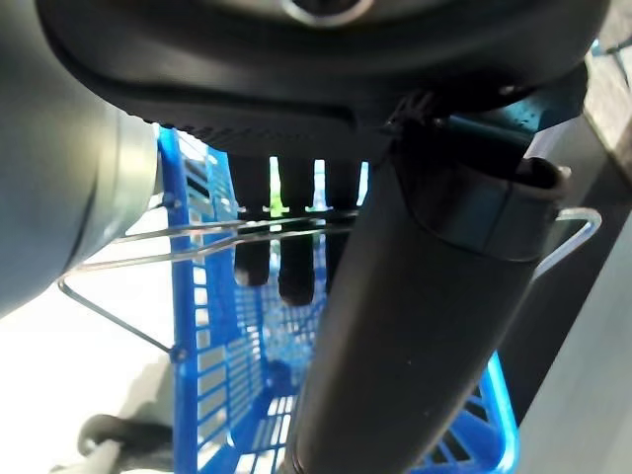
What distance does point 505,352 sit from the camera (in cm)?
64.1

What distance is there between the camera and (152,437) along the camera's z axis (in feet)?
1.825

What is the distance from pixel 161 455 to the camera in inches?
21.97

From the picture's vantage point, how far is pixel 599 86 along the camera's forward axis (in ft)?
2.409

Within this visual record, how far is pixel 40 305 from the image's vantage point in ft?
1.699

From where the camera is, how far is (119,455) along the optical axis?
541mm

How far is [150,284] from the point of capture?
1.836 feet

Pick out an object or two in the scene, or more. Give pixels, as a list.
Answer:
- wire handle (213,247)

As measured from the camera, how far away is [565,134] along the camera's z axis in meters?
0.701
